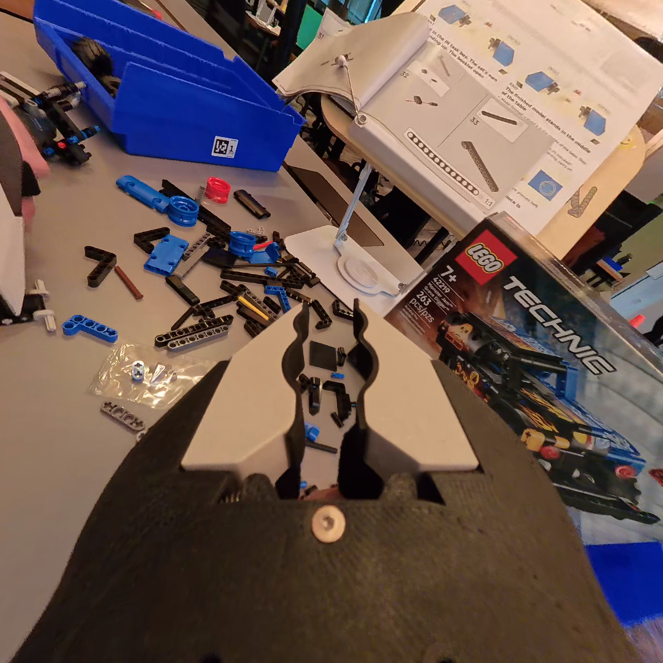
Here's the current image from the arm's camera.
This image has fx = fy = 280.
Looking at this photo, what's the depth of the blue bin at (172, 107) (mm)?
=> 345mm from the camera.
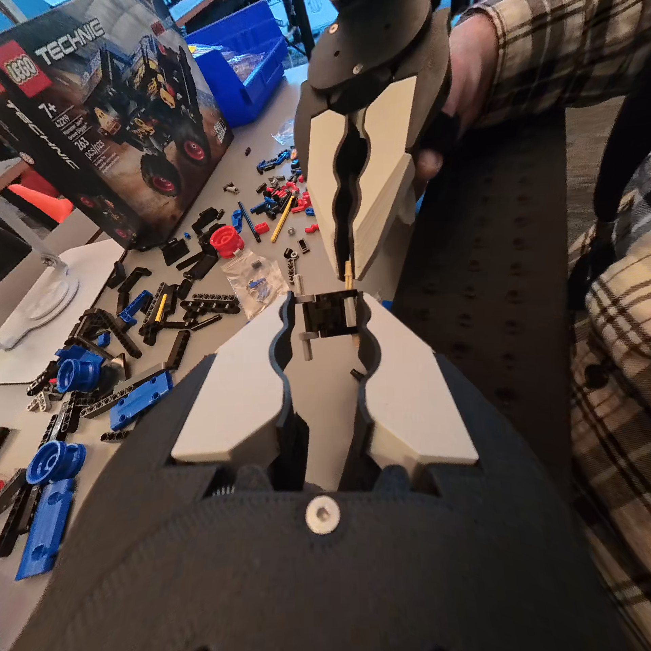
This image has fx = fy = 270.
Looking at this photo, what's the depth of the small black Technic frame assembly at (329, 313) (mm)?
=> 149mm from the camera.
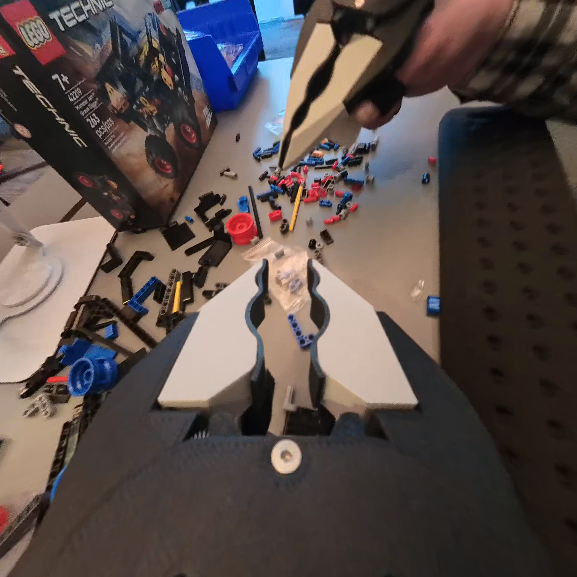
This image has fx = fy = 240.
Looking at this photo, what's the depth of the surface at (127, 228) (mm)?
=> 313mm from the camera.
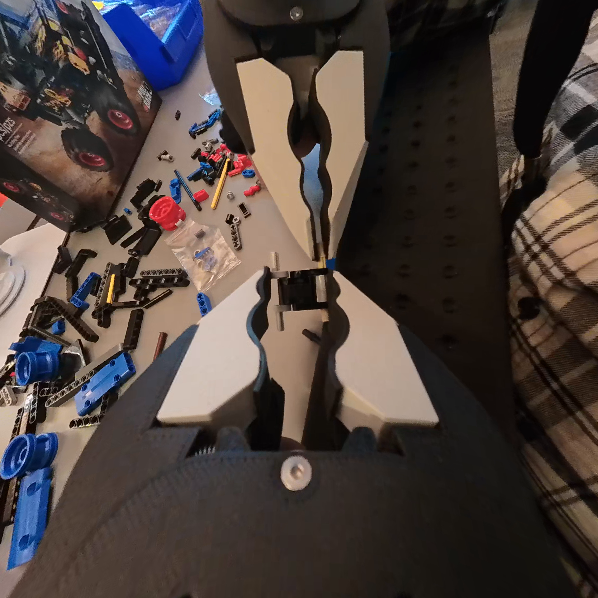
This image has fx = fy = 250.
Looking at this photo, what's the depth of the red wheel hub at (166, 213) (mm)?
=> 264mm from the camera.
